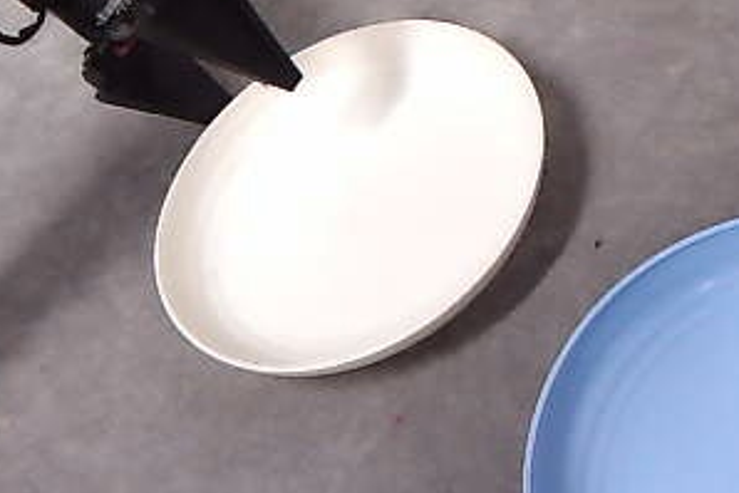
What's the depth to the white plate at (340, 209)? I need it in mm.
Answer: Roughly 534 mm from the viewpoint.
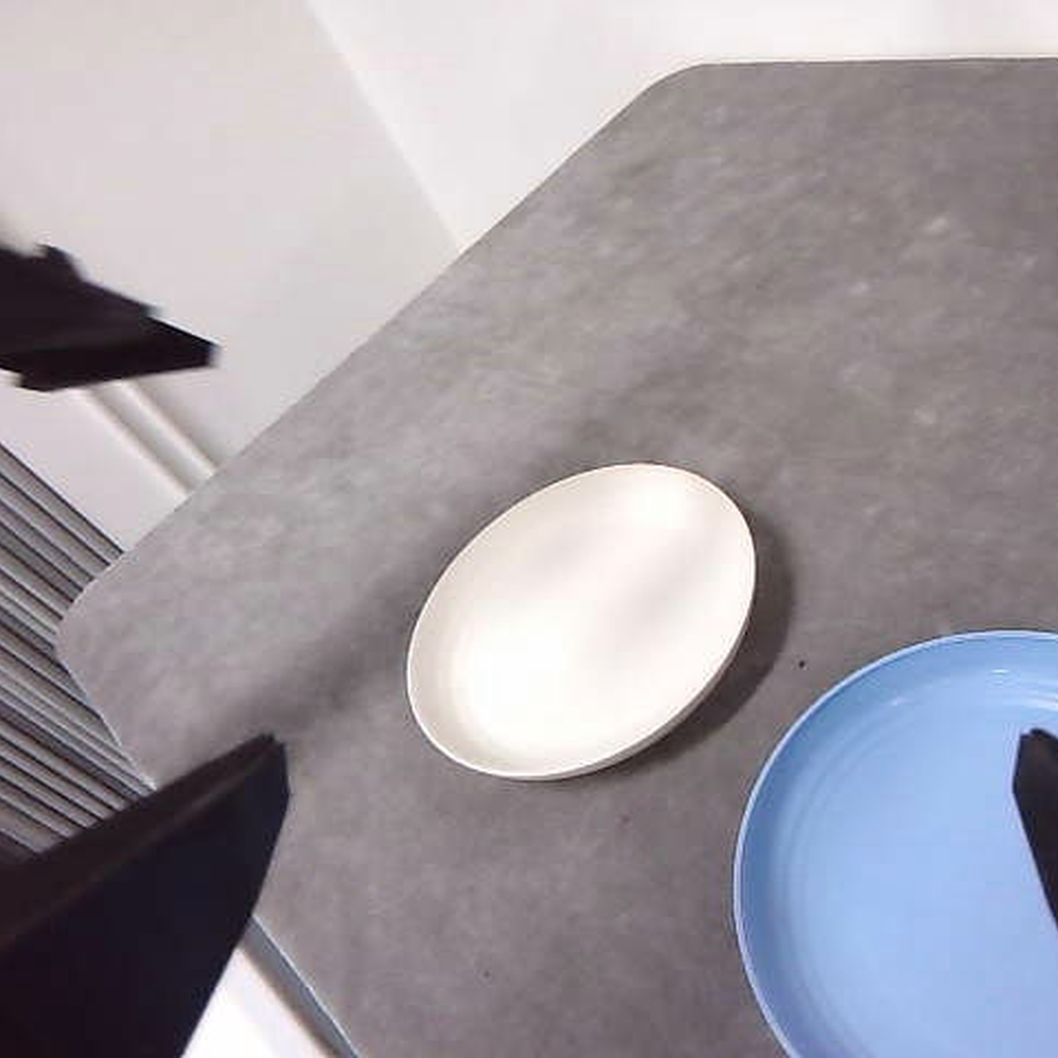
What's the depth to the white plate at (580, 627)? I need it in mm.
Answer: Roughly 536 mm from the viewpoint.
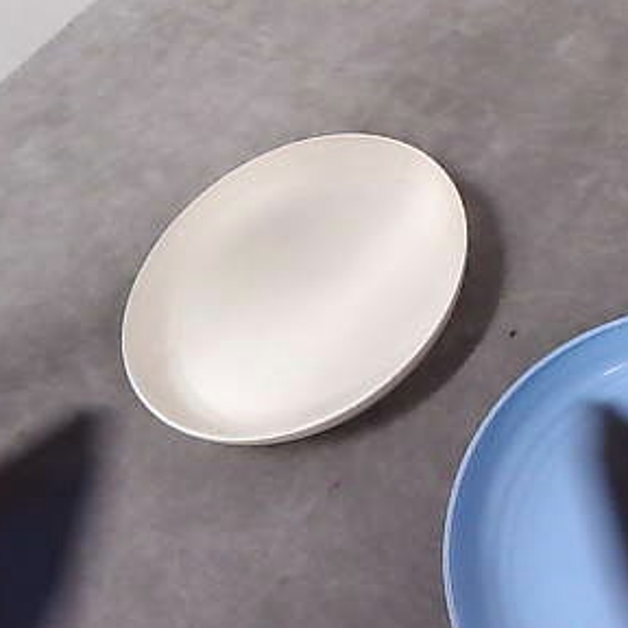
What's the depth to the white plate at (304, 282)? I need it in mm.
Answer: Roughly 538 mm from the viewpoint.
